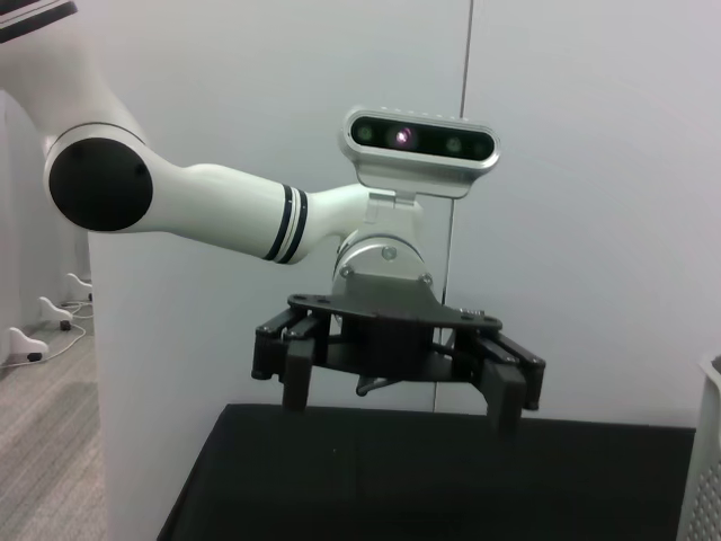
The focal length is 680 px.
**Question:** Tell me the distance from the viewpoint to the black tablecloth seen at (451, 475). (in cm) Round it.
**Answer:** 72 cm.

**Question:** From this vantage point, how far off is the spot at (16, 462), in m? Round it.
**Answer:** 1.80 m.

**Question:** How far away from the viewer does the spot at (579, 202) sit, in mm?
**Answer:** 812 mm.

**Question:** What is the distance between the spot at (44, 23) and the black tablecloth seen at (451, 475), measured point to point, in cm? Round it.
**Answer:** 55 cm.

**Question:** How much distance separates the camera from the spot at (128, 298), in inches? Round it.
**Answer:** 31 in.

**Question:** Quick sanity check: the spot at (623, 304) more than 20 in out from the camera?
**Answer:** Yes.

